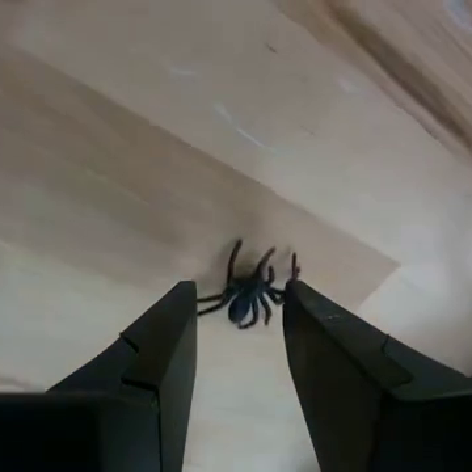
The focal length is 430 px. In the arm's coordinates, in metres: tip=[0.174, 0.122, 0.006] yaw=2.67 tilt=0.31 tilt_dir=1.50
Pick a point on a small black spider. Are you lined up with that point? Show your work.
Small black spider: at (251, 300)
Spot straight below the gripper: (243, 273)
Error right in the image ~ 0.002 m
Error up in the image ~ -0.011 m
Image right, in the arm's axes = (cos(yaw), sin(yaw)) = (cos(2.67), sin(2.67)) = (-0.891, 0.454)
Image up, in the arm's axes = (-sin(yaw), cos(yaw)) = (-0.454, -0.891)
Move = error right * image right + error up * image up = 0.002 * (-0.891, 0.454) + (-0.011) * (-0.454, -0.891) = (0.003, 0.011) m
Goal = tip + move = (0.174, 0.122) + (0.003, 0.011) = (0.177, 0.133) m
Length of the move = sqrt(0.003**2 + 0.011**2) = 0.011 m
Lined up (within 0.02 m)? 0.011 < 0.02, so yes
